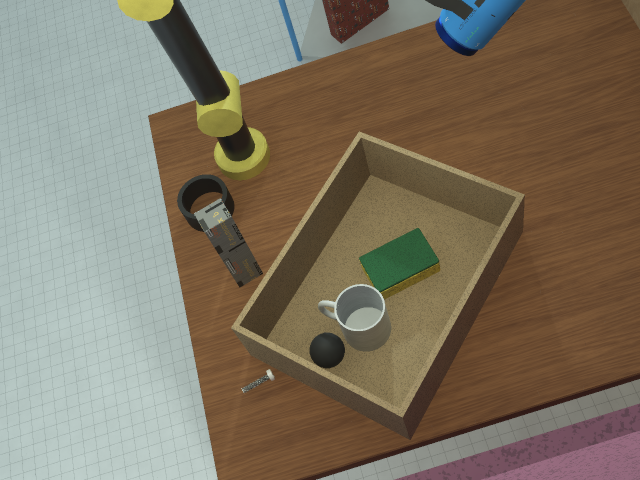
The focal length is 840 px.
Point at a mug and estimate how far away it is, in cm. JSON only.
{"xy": [360, 315], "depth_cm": 138.6}
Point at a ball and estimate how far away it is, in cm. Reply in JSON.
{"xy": [327, 350], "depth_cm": 131.3}
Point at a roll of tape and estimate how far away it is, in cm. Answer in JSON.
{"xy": [199, 189], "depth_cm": 155.3}
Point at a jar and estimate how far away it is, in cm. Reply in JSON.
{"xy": [475, 24], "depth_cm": 128.0}
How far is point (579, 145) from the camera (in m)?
1.469
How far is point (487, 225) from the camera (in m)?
1.425
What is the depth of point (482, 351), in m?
1.326
